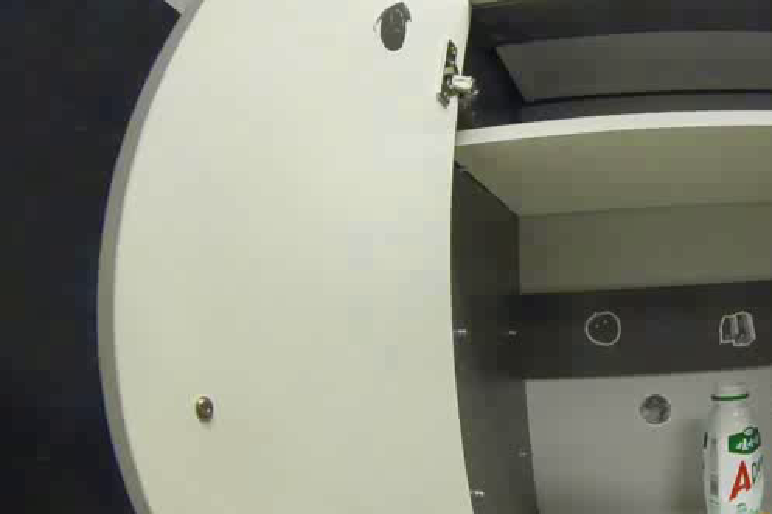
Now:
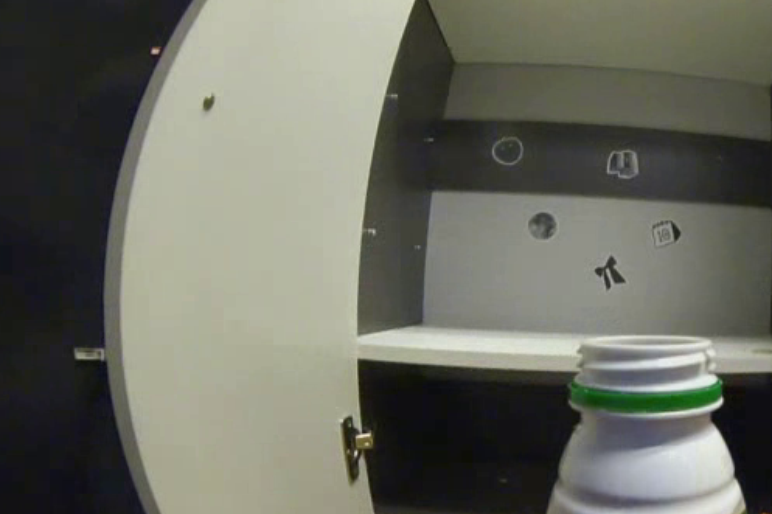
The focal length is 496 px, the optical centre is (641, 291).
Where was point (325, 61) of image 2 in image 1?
[353, 416]
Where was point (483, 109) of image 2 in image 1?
[564, 277]
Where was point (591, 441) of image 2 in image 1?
moved
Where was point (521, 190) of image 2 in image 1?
[625, 371]
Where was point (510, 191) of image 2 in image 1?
[613, 374]
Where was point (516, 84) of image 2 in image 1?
[594, 239]
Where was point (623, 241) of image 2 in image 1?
[745, 414]
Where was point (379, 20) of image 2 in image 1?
[405, 279]
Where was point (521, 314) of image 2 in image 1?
[643, 502]
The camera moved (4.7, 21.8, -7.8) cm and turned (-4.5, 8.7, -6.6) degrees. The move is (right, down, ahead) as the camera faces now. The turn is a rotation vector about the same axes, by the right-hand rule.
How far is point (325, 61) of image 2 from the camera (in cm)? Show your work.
Same point in image 1: (353, 416)
Lens distortion: too large to triangulate
Depth ≈ 26.1 cm
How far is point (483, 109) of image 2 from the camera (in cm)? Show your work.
Same point in image 1: (564, 277)
Lens distortion: too large to triangulate
Depth ≈ 66.0 cm
